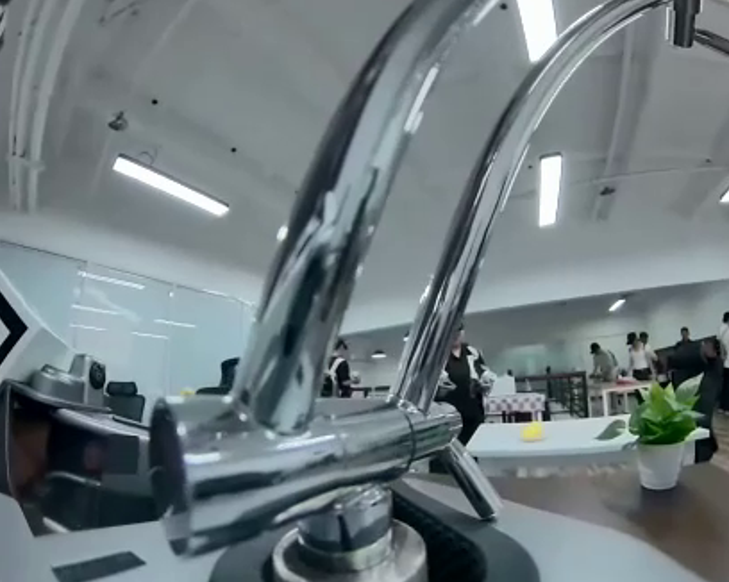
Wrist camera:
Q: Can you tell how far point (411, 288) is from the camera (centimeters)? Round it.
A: 462 cm
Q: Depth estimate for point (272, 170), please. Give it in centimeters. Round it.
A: 331 cm
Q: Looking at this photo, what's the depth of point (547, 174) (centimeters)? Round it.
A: 208 cm
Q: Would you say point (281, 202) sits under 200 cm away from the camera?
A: no
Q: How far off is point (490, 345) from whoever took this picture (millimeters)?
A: 4538 mm
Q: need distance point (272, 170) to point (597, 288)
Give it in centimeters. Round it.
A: 470 cm
